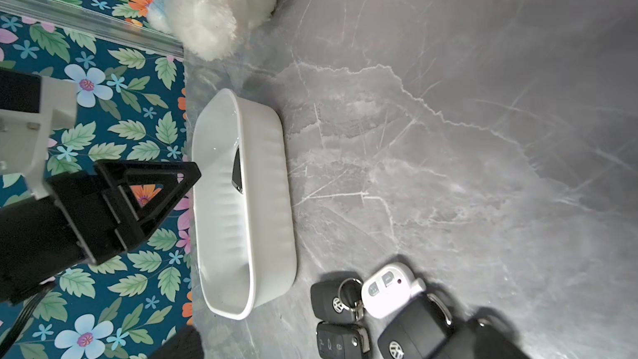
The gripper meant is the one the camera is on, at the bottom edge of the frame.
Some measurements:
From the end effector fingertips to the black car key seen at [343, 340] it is 177 millimeters.
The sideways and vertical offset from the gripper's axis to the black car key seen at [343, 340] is 14 millimeters right and 143 millimeters down.
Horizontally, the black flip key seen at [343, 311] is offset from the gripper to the right.
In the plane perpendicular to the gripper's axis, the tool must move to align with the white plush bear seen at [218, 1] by 99 millimeters left and 111 millimeters up.
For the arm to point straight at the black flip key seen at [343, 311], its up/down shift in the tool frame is 121 millimeters down.
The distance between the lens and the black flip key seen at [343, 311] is 251 millimeters.
